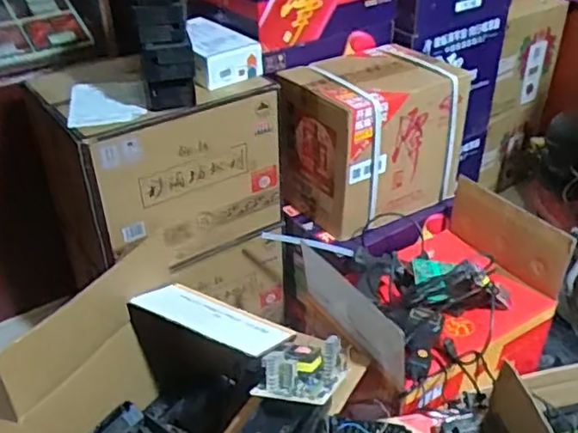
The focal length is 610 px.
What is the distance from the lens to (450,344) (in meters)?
1.020

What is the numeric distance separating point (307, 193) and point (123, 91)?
409 millimetres

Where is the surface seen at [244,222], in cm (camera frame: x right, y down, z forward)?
(-8.8, 1.1, 120.7)

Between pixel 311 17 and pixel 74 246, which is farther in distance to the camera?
pixel 74 246

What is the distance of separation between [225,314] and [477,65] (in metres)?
0.872

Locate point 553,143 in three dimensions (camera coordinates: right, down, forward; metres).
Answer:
(0.733, -0.201, 1.683)

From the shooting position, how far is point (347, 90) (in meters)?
1.109

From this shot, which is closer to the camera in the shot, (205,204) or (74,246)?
(205,204)

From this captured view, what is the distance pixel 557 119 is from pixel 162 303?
1.163 meters

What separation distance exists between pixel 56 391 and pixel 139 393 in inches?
8.37

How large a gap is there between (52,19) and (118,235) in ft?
1.524

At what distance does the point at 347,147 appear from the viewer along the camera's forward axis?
3.548 ft

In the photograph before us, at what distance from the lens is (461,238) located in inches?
48.79

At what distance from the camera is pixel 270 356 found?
0.893 m

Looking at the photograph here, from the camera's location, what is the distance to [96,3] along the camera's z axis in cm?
130.7

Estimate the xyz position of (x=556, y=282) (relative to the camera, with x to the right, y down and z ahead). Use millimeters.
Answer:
(490, 121, 1115)

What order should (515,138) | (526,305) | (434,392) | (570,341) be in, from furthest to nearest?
(515,138)
(570,341)
(526,305)
(434,392)

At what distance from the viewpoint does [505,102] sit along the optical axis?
5.654ft

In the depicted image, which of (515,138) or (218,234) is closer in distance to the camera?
(218,234)

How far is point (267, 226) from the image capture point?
48.70 inches

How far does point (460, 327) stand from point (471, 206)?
270mm

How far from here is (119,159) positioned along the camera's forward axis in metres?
0.974

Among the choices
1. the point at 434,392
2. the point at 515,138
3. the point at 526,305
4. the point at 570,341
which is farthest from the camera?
the point at 515,138
